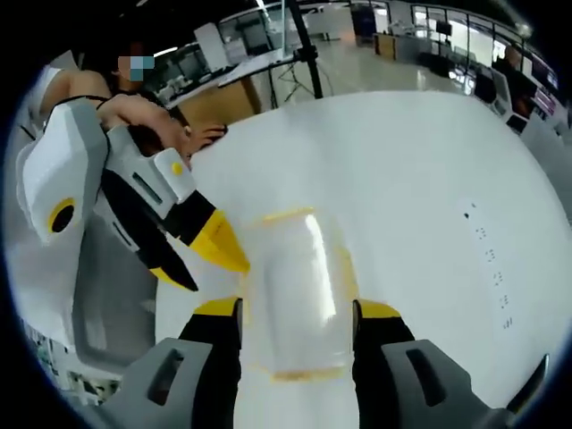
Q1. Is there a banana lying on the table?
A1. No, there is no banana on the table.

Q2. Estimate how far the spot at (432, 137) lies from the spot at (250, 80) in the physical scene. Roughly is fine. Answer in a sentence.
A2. The estimated distance from the spot at (432, 137) to the spot at (250, 80) is 1.91 m.

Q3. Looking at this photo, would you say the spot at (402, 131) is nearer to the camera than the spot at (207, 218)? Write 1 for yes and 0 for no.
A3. 0

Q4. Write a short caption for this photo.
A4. Two robot grippers with yellow-tipped fingers work around a clear plastic container on a white table in an office.

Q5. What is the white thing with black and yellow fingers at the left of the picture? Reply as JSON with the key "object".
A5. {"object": "robot gripper"}

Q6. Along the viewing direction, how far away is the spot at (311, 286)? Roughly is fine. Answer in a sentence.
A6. Judging by eye, the spot at (311, 286) is 0.23 m from the camera.

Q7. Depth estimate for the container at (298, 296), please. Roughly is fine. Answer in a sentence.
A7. In camera coordinates, the container at (298, 296) has a depth of 0.23 m.

